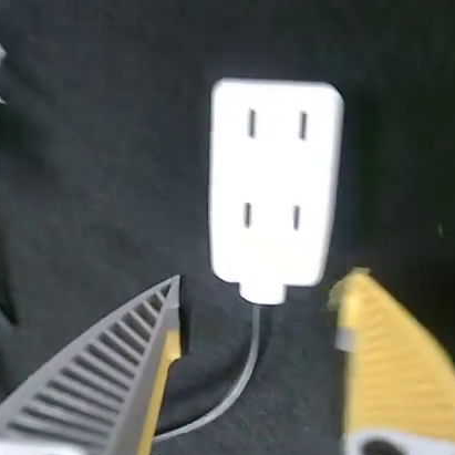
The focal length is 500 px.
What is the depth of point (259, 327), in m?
0.156
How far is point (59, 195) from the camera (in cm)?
16.4
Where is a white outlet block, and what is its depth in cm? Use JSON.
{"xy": [277, 182], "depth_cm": 11.7}
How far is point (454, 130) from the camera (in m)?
0.133
